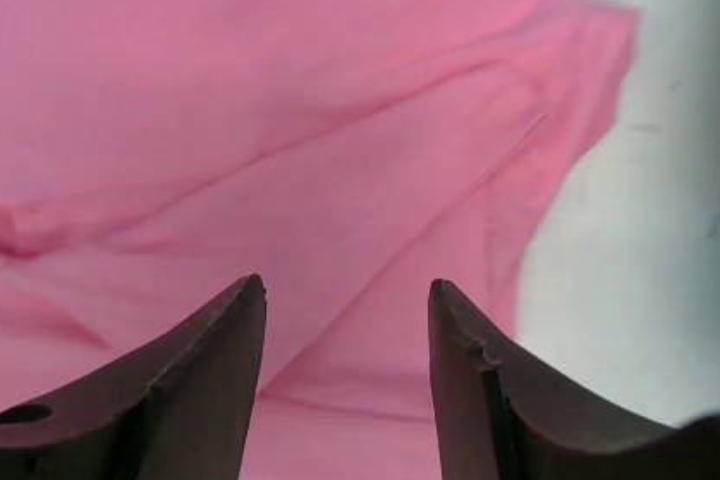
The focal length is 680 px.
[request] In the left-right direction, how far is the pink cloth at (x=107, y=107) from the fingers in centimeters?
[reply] 10.2 cm left
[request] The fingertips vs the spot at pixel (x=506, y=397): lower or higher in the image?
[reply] higher
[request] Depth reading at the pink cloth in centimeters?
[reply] ~27.0 cm
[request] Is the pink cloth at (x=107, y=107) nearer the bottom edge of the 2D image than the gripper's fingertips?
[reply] no
